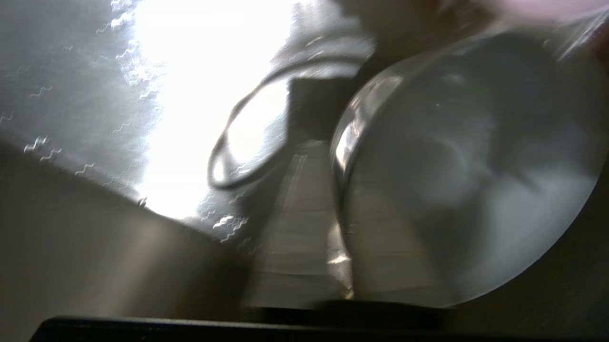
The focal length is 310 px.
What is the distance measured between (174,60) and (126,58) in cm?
3.2

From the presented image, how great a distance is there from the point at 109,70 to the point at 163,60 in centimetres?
3.8

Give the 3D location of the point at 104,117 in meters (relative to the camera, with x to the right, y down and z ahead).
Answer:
(-0.143, -0.039, 0.215)

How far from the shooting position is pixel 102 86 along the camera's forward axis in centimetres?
20.9

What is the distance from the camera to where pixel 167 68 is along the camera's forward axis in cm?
20.8

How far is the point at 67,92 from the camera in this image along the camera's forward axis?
0.684ft

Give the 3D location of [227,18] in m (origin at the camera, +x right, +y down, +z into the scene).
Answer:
(-0.052, -0.102, 0.202)

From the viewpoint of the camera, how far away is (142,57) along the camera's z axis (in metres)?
0.20

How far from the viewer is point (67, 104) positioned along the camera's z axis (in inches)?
8.29

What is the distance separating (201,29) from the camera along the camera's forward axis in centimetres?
20.3

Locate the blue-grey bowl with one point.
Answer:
[466,166]

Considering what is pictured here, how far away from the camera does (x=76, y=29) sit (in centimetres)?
19.9

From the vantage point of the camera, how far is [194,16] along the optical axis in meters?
0.20

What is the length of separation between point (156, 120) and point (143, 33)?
0.189 feet

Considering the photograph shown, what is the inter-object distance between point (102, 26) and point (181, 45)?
53 millimetres
